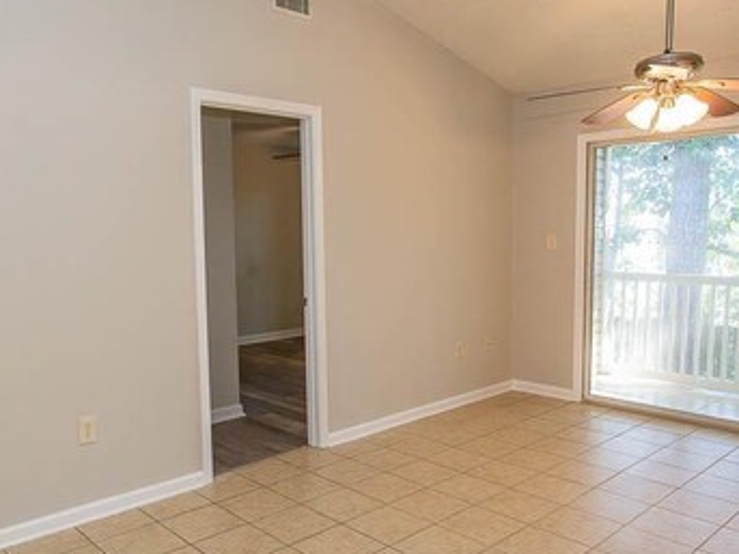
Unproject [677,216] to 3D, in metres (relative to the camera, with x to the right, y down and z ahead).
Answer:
(2.35, -0.46, 5.14)

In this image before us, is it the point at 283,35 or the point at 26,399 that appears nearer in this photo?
the point at 26,399

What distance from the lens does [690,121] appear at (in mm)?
2837

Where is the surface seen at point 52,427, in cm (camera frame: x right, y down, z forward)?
(-146, 70, 298)

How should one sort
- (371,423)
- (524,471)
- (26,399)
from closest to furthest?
(26,399), (524,471), (371,423)

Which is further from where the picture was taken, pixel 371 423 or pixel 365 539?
pixel 371 423

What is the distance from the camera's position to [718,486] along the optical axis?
356 centimetres

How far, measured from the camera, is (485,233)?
5292 mm

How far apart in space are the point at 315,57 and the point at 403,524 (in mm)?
2667

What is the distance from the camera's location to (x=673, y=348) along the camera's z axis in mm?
5440

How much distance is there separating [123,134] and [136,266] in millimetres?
635

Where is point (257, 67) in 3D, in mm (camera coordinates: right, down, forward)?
(-622, -1150, 3665)

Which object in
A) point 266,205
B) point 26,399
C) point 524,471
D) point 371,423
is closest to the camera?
point 26,399

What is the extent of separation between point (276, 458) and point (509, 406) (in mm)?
2015

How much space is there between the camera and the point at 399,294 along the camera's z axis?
4589mm

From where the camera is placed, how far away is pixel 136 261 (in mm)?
3231

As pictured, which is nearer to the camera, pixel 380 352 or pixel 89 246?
pixel 89 246

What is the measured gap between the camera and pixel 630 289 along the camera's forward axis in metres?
5.60

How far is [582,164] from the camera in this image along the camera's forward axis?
510cm

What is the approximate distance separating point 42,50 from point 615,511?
3.41 m

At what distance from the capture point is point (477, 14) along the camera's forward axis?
422cm

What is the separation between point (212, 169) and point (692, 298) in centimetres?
383

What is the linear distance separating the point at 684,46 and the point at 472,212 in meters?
1.75
